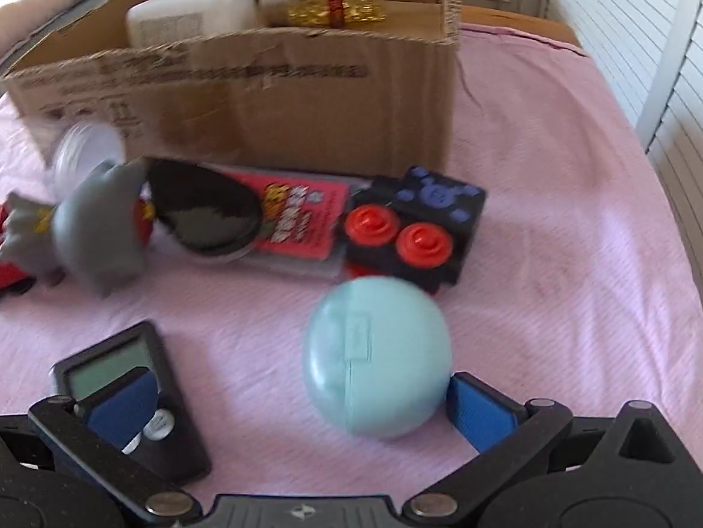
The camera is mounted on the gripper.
<question>Grasp planning: width of the round pale-blue plastic case in cm?</question>
<answer>The physical width of the round pale-blue plastic case comes out to 4.9 centimeters.</answer>
<question>Give me the depth of the open cardboard box. Report lengths in cm.</question>
<answer>The open cardboard box lies at roughly 19.0 centimeters from the camera.</answer>
<question>how far away is the round pale-blue plastic case from the camera in this shot
Report lengths in cm.</question>
<answer>The round pale-blue plastic case sits 13.7 centimeters from the camera.</answer>
